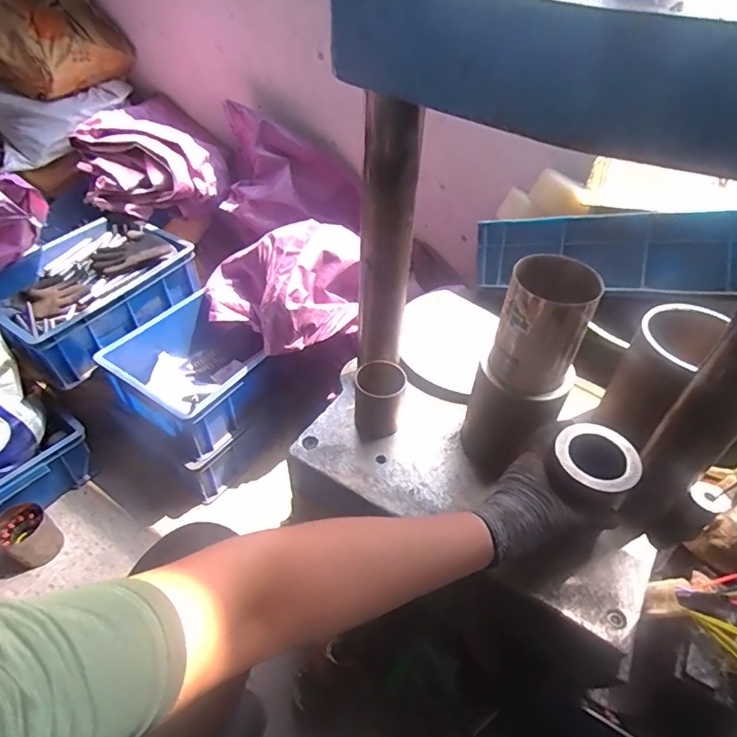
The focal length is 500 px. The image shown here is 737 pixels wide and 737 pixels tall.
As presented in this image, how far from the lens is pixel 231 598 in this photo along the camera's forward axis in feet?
1.210

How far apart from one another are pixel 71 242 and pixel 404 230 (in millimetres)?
913

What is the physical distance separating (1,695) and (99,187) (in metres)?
1.202

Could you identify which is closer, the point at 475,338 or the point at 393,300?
the point at 393,300

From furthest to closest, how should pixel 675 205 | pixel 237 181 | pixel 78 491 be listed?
pixel 237 181, pixel 78 491, pixel 675 205

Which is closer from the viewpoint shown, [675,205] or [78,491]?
[675,205]

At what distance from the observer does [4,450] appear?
0.976 m

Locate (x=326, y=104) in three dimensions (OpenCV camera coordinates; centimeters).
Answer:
(-10.6, -65.7, 125.7)

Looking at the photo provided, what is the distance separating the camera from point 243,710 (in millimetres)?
815

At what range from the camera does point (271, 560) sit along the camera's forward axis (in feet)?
1.297

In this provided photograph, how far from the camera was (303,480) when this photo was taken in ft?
2.403

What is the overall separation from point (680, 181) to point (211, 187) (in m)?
0.981

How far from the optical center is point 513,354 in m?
0.567

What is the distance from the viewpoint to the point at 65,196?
1268 mm

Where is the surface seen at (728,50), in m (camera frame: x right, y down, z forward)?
(0.214, -0.189, 0.300)

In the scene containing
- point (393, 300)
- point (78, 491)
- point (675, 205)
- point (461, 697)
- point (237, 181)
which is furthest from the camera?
point (237, 181)

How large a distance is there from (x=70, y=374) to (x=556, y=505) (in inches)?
38.71

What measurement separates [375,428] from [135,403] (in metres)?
0.666

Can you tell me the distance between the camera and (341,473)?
66.6cm

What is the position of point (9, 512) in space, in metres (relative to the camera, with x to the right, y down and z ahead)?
(-0.706, 0.283, 0.994)

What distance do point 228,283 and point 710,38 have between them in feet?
3.173

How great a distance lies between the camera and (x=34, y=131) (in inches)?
52.26

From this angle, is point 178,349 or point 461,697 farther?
point 178,349
